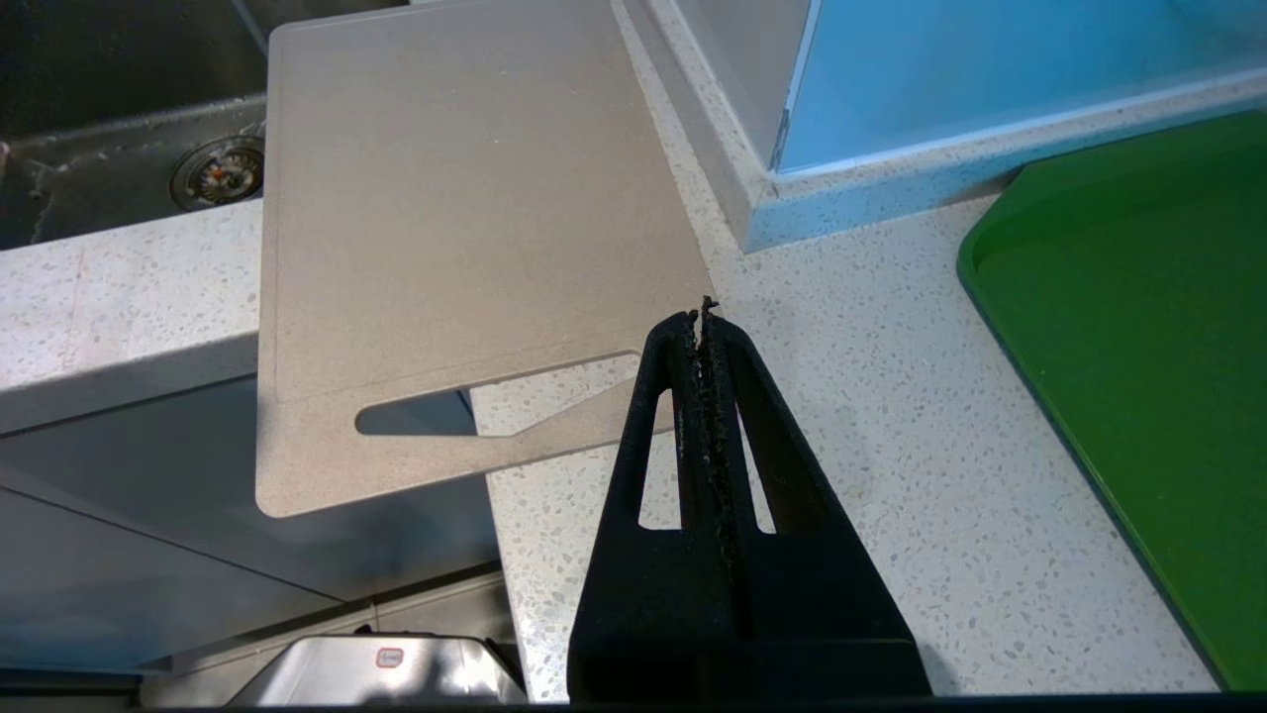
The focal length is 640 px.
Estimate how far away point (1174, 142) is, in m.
0.380
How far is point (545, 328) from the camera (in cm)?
34.9
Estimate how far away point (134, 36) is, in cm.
65.3
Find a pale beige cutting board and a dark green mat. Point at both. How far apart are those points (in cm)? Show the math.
Pale beige cutting board: pixel (455, 218), depth ≈ 38.5 cm
Dark green mat: pixel (1148, 348), depth ≈ 34.8 cm
Gap across the image ≈ 40.2 cm
Depth gap = 38.5 − 34.8 = 3.7 cm
Total distance = √(gap across the image² + depth gap²) = √(40.2² + 3.7²) = 40.4 cm
